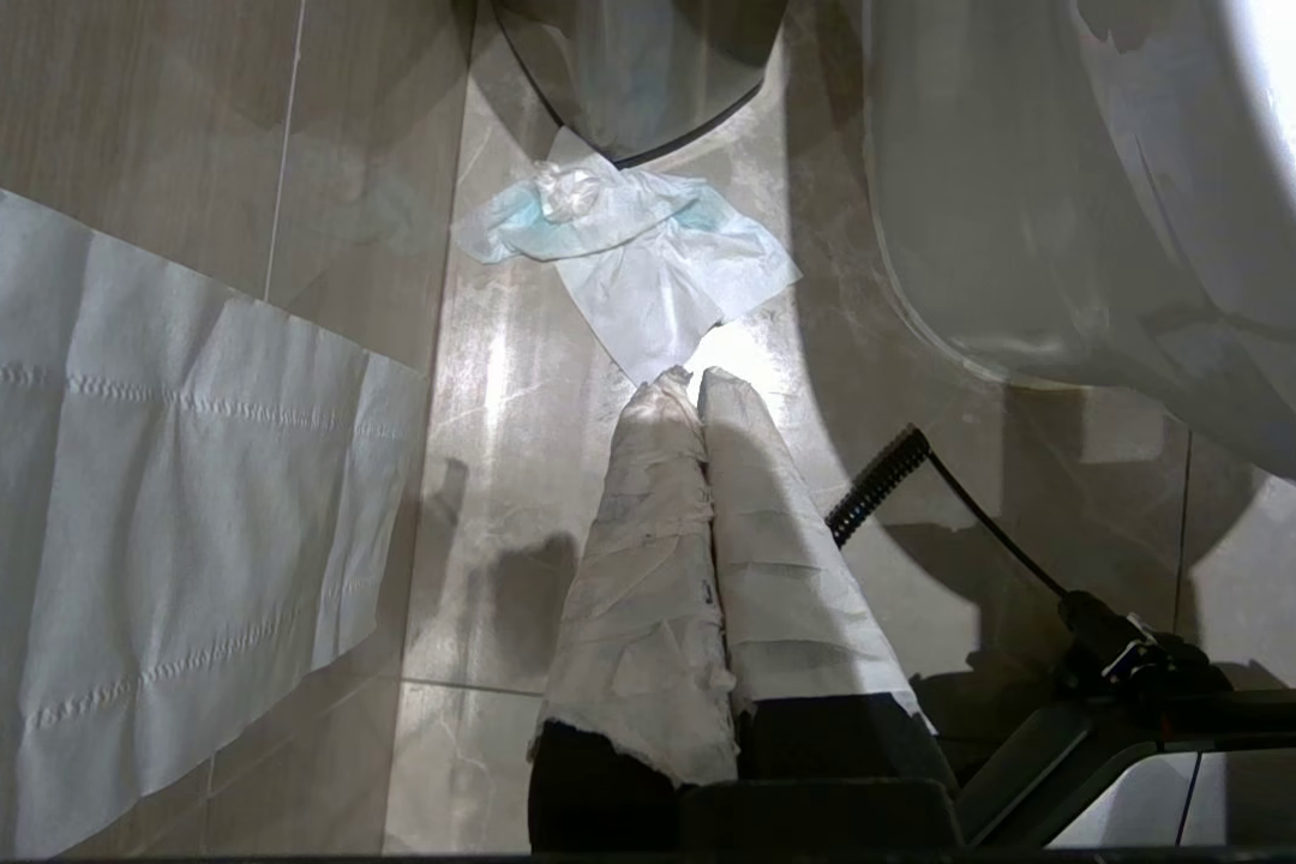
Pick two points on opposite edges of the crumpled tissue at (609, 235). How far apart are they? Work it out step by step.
Actual size ≈ 19.8 cm
Edges: (531, 175), (721, 321)
Size in pixels = √((721 − 531)² + (321 − 175)²) = 240 px
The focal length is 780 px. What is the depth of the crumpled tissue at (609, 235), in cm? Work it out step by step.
Depth = focal length × actual size / size in pixels = 780 × 19.8 / 240 = 64.3 cm
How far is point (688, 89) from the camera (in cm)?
60.4
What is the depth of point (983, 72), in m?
0.470
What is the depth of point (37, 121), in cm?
22.9
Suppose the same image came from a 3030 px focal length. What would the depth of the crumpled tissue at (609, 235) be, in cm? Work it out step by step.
Depth = focal length × actual size / size in pixels = 3030 × 19.8 / 240 = 250.0 cm
